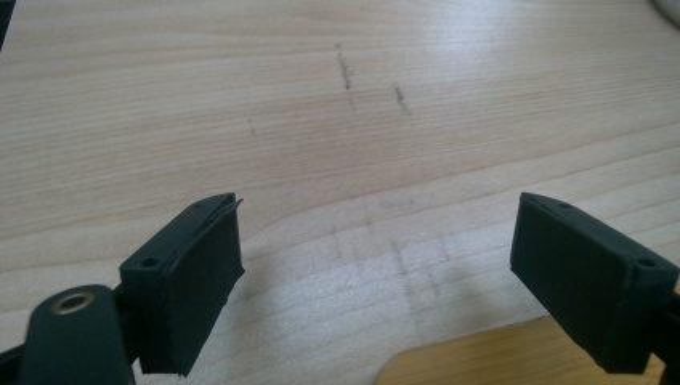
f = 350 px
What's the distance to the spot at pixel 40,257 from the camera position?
11.2 centimetres
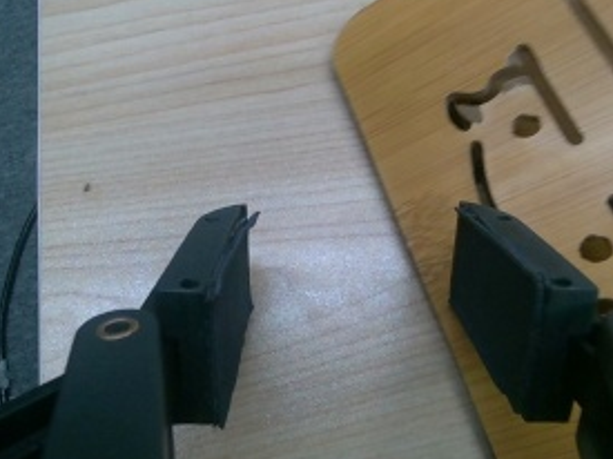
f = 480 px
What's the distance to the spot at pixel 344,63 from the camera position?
14.1 centimetres
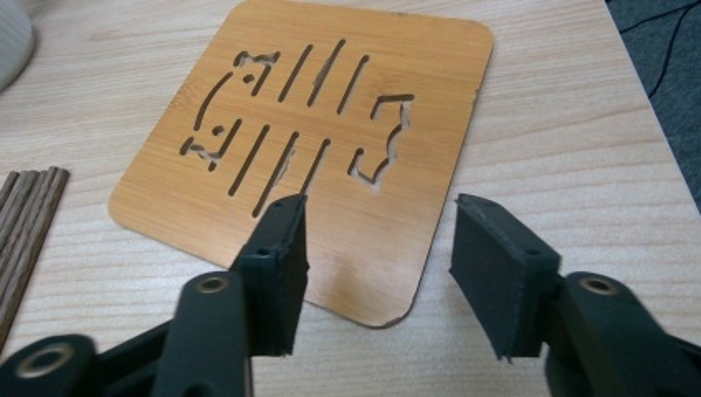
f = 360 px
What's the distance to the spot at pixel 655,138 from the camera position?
12.7 centimetres
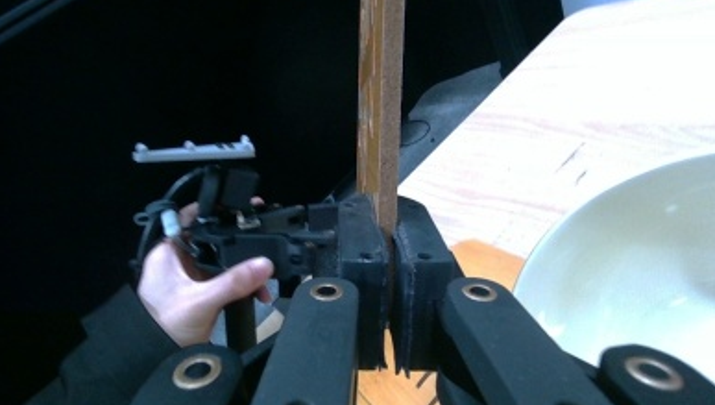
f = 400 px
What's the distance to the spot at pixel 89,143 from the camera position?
97.9 centimetres
